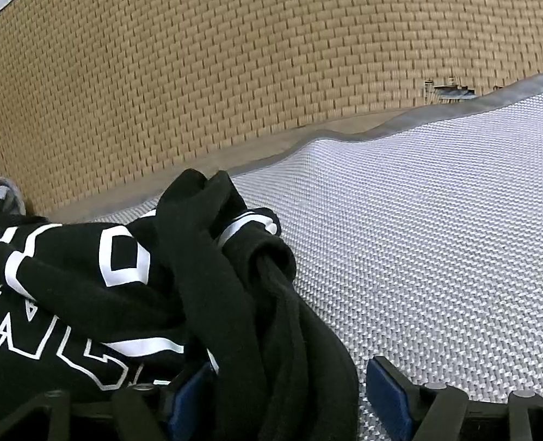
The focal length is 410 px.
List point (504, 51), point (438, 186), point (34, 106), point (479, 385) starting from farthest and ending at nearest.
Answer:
point (34, 106) > point (504, 51) > point (438, 186) > point (479, 385)

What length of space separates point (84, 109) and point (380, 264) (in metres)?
0.453

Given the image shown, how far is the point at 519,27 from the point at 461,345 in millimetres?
396

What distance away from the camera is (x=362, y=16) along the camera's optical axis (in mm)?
394

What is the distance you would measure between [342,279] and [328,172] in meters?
0.147

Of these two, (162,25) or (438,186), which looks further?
(162,25)

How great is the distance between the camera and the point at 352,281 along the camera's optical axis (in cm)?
21.1

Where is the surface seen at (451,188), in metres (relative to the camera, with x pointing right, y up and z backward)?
(0.119, 0.024, -0.252)

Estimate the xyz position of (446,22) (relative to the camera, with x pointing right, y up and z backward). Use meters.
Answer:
(0.186, 0.224, -0.377)

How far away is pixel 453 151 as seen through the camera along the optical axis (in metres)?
0.297

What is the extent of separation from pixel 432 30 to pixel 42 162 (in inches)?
21.98

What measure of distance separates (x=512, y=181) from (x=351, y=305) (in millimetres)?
140

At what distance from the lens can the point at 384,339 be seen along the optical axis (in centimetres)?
16.9

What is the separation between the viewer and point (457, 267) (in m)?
0.186

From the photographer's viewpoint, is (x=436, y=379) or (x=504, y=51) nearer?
(x=436, y=379)

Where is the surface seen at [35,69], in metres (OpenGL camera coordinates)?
(-0.342, 0.228, -0.488)

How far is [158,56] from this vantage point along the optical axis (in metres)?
0.449

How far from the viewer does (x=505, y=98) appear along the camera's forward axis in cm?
35.1

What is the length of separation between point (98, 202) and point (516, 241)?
1.629ft

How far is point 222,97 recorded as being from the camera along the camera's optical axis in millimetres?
452

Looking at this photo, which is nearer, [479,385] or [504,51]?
[479,385]

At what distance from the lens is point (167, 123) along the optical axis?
0.471 m

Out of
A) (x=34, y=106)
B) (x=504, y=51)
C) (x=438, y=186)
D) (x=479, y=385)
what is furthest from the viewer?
(x=34, y=106)
